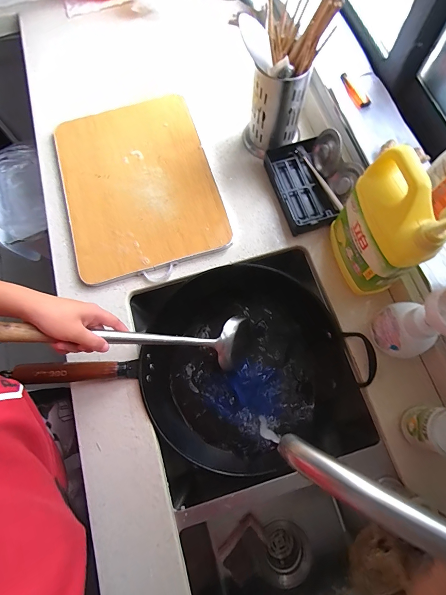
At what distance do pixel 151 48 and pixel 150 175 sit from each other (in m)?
0.614

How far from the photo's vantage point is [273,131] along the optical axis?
0.606 m

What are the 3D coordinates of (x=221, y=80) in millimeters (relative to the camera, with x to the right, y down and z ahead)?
(-4, -748, 1065)

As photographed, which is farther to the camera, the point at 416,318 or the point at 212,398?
the point at 212,398

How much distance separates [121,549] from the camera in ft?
1.476

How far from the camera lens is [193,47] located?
95.2 cm

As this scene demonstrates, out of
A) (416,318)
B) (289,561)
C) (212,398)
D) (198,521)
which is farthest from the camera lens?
(289,561)

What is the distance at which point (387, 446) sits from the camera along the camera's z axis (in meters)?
0.490

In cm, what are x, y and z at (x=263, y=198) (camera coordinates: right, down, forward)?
(8.1, -20.1, 62.5)

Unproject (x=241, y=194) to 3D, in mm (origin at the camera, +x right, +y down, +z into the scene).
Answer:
(38, -210, 633)

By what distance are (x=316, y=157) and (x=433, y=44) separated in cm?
24.8

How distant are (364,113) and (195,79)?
0.721 m

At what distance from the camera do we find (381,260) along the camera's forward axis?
0.435 metres

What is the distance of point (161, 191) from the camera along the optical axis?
61.8 centimetres

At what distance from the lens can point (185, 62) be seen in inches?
39.42

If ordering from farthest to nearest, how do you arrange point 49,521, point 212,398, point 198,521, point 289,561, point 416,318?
point 289,561
point 212,398
point 198,521
point 416,318
point 49,521

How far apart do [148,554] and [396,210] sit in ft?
1.927

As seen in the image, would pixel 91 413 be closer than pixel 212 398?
Yes

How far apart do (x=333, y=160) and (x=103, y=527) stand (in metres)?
0.727

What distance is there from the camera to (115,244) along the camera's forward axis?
595 mm

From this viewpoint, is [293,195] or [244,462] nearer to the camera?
[244,462]

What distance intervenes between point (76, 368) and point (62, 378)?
2.3 centimetres

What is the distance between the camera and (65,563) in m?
0.272
